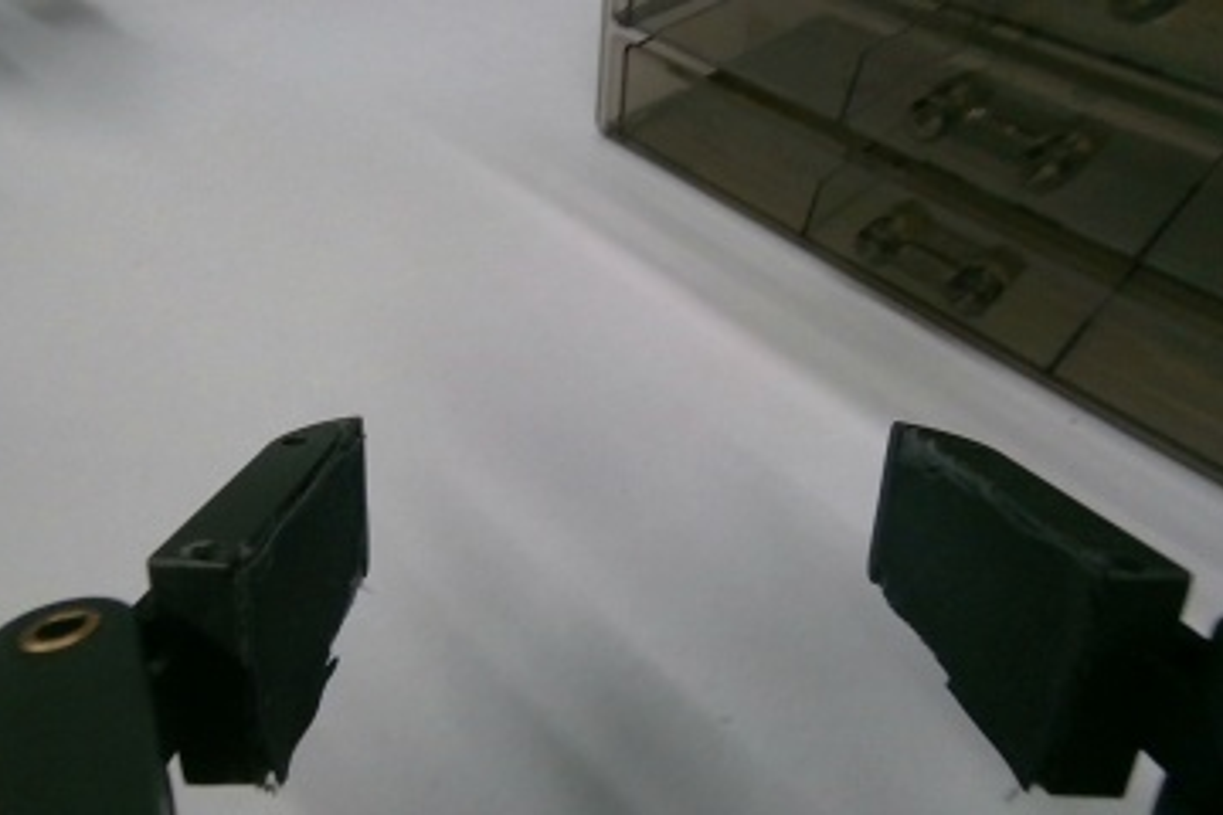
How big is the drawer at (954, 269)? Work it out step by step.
Physical span ~ 6.9 cm
Endpoints: (812, 215), (1085, 319)
Apparent span = sqrt((1085 - 812)**2 + (319 - 215)**2) = 292 px
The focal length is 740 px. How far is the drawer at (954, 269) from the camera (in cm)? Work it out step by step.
Distance from the camera = focal length * physical span / apparent span = 740 * 6.9 / 292 = 17.5 cm
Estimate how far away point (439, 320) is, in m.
0.20
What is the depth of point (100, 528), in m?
0.16
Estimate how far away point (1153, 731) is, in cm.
6.5
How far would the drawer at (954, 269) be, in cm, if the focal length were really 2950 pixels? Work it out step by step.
Distance from the camera = focal length * physical span / apparent span = 2950 * 6.9 / 292 = 69.7 cm
